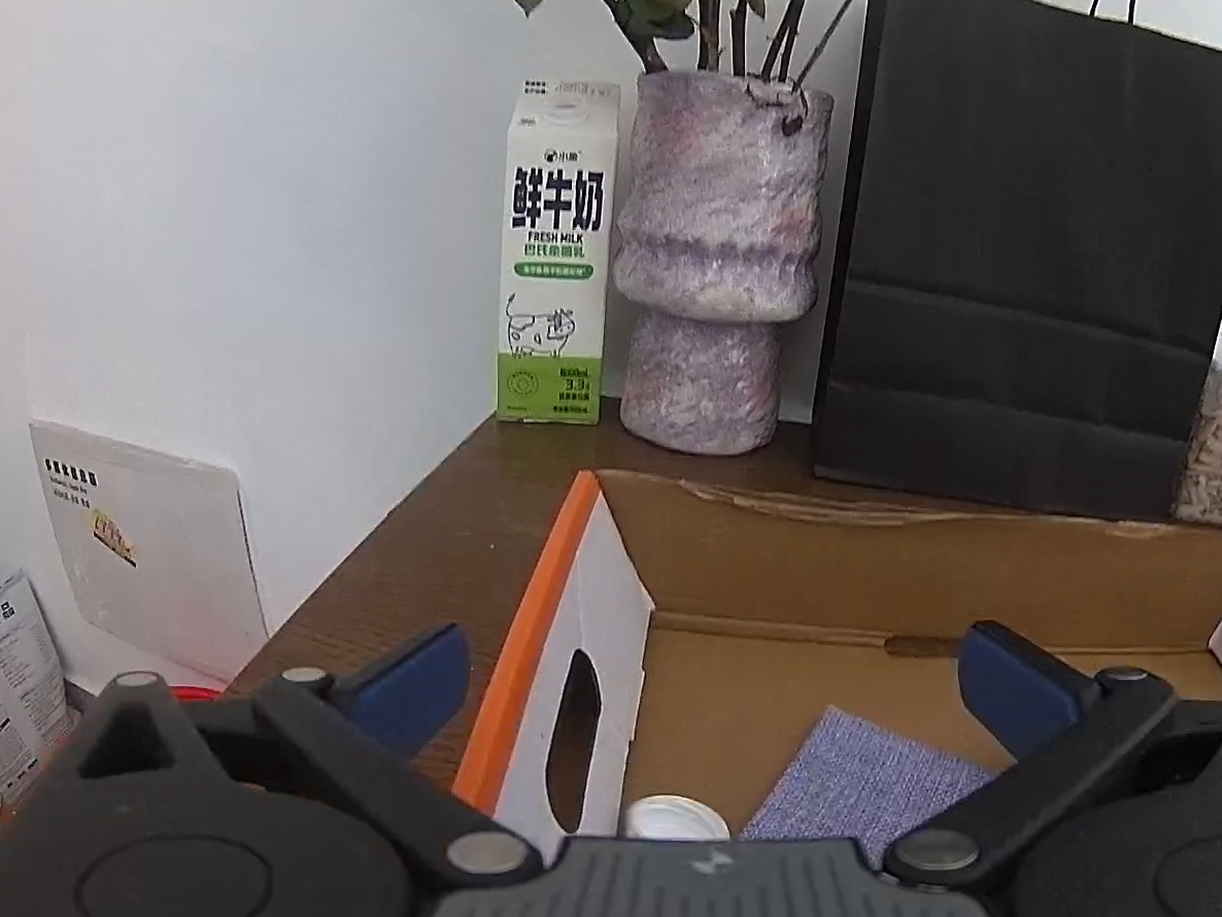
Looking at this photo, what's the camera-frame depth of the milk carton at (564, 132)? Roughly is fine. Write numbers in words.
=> forty-five centimetres
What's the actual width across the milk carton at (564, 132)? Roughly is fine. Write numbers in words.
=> seven centimetres
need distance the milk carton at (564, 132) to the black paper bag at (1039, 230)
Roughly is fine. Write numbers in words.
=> thirty centimetres
